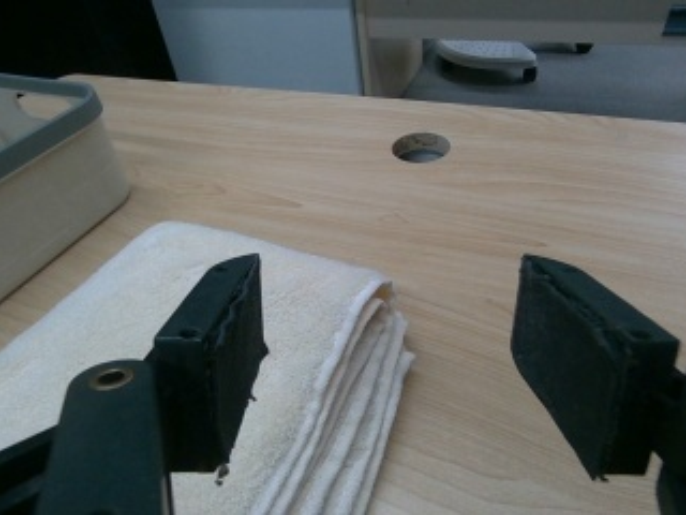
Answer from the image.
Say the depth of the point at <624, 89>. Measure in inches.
About 62.4 in.
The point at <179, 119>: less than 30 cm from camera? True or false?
False.
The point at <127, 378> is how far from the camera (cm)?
About 6.6 cm.
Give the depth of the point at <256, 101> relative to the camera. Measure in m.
About 0.509 m.
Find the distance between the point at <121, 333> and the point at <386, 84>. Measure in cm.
About 156.7 cm.
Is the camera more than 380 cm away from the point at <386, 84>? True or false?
False.
